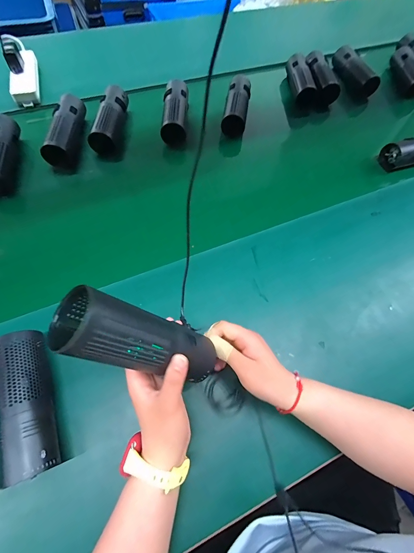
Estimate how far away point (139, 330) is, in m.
0.226
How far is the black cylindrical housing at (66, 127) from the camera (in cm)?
56.3
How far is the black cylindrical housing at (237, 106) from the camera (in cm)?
64.3
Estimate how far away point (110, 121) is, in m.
0.561
